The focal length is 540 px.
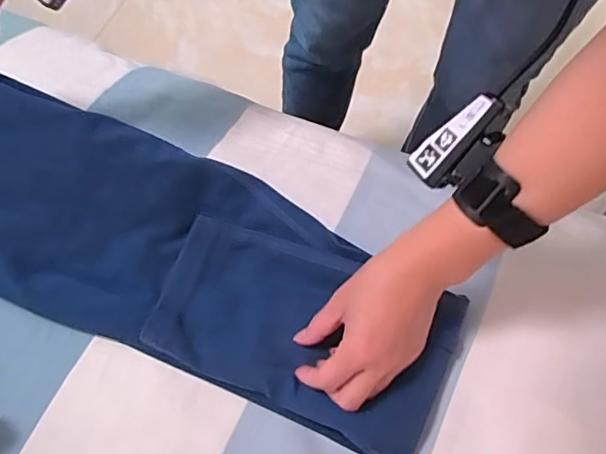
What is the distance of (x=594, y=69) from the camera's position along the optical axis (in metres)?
0.30

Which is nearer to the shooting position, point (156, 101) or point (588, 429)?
point (588, 429)

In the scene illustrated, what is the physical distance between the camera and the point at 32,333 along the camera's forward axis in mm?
461

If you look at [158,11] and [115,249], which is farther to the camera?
[158,11]

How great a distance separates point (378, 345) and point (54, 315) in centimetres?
29.3

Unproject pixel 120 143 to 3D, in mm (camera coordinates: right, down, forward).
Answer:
(-158, -71, 451)

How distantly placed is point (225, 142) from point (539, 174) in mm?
332

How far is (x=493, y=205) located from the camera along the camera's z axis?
13.20 inches

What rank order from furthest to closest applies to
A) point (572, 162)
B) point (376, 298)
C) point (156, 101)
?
point (156, 101)
point (376, 298)
point (572, 162)

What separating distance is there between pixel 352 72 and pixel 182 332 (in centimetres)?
52.6

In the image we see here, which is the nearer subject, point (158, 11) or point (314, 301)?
point (314, 301)

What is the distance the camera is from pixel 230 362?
43.3 centimetres

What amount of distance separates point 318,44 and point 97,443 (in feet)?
1.75

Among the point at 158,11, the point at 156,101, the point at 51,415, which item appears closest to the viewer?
the point at 51,415

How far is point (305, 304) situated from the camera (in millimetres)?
453

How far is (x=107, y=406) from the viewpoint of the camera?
1.418ft

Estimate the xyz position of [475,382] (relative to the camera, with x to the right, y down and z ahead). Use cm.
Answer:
(13.9, 12.8, 44.7)

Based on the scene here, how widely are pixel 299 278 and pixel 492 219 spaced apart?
17.8 cm

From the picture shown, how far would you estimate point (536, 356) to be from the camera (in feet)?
1.49

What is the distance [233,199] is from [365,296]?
155 millimetres

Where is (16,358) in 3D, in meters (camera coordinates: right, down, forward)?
(-0.252, 0.116, 0.448)

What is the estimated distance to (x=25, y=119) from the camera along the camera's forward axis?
443 mm

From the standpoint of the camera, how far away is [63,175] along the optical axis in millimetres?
449
